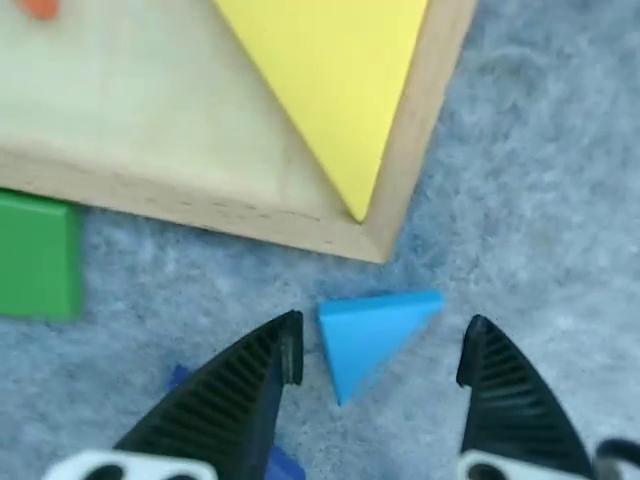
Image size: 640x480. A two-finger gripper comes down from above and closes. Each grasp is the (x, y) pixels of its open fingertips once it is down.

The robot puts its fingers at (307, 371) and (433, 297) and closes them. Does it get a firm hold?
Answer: No

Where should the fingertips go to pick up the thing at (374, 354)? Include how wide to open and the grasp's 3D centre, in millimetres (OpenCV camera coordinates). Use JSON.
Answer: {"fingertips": [[288, 285], [415, 362]], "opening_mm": 47, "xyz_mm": [7, 25, 132]}

